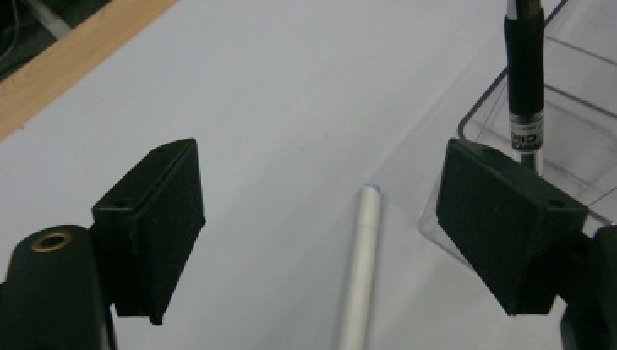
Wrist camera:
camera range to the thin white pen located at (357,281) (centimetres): 21
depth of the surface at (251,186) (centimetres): 25
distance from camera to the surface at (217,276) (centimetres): 22
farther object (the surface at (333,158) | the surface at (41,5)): surface at (41,5)
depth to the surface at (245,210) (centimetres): 24
